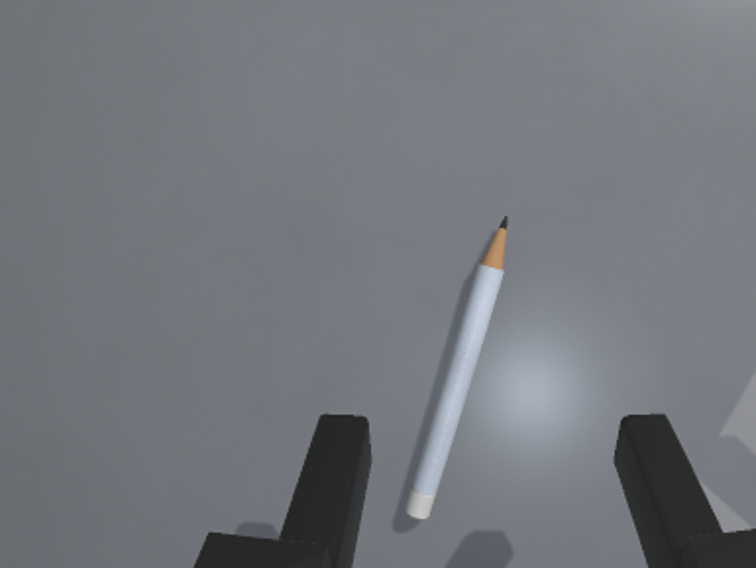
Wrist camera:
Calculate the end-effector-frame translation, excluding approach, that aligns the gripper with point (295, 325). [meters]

Aligning the claw with point (295, 325) in the gripper's frame takes 0.063 m to the left and 0.008 m up.

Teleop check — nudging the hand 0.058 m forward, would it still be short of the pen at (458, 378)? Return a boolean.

false

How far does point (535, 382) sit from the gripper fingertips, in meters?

From the end effector fingertips to point (535, 382) it is 0.045 m.

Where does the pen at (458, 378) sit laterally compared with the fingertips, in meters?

The lateral offset of the pen at (458, 378) from the gripper fingertips is 0.009 m to the left.

